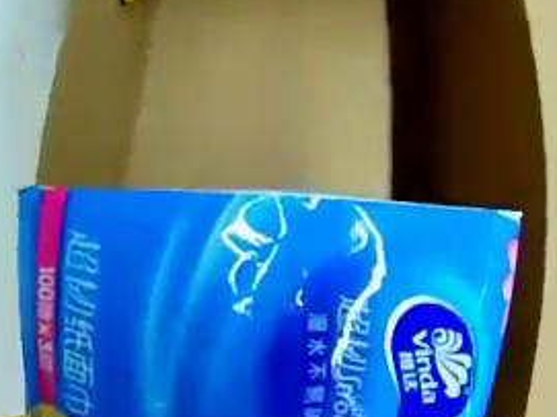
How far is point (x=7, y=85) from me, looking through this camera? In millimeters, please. Looks like 197 millimeters.
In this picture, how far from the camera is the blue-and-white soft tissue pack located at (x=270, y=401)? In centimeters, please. It's roughly 5.7 centimeters from the lens.
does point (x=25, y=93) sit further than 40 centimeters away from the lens no
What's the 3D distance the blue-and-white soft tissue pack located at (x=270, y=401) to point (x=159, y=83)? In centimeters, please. They're about 17.7 centimeters apart.
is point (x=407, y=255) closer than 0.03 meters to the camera no
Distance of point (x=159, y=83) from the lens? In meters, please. 0.200 meters from the camera.
